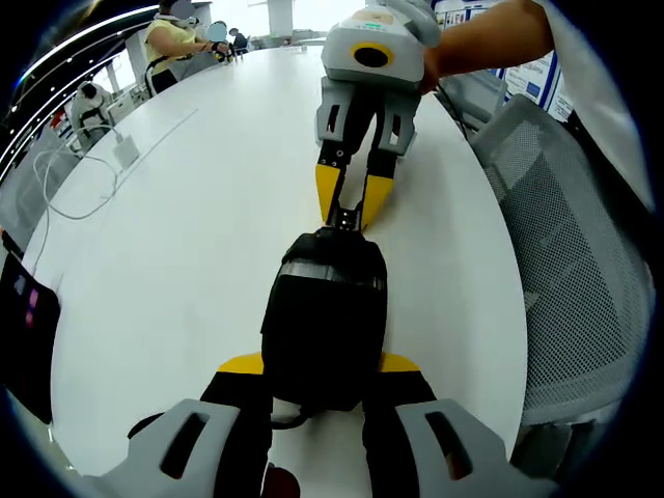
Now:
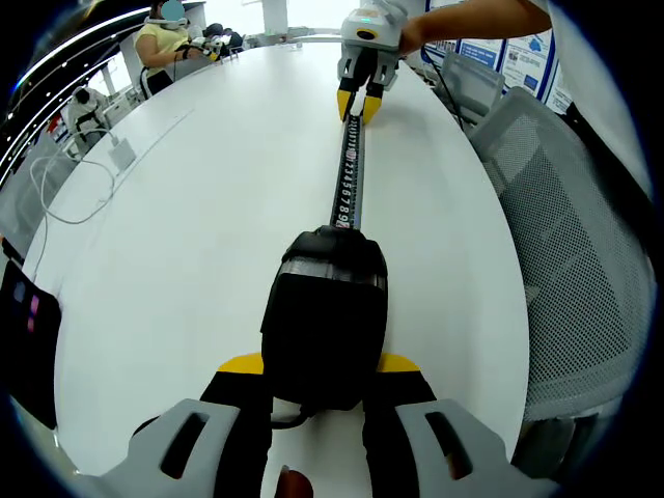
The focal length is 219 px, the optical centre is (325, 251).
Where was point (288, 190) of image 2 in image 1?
[291, 192]
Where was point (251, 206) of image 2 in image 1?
[254, 208]
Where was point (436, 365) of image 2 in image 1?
[435, 366]
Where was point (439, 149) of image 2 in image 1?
[440, 155]
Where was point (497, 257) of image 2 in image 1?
[496, 262]
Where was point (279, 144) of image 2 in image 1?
[282, 147]
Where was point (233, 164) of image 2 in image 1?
[237, 165]
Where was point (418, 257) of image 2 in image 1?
[418, 261]
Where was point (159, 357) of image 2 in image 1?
[158, 355]
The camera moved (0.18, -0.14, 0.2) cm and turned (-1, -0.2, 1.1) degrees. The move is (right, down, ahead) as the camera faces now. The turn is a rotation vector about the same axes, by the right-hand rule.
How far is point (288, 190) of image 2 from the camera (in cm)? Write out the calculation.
In image 1: (291, 192)
Lens distortion: small
Without the rotation = (291, 192) rotated by (1, 0.2, -1.1) degrees = (290, 189)
Parallax in x = 290 - 288 = 2 px, too small to triangulate
Depth by eye ≈ 21.4 cm
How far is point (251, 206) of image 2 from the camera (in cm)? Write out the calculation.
In image 1: (254, 208)
Lens distortion: small
Without the rotation = (254, 208) rotated by (1, 0.2, -1.1) degrees = (254, 205)
Parallax in x = 254 - 251 = 3 px, too small to triangulate
Depth by eye ≈ 20.3 cm
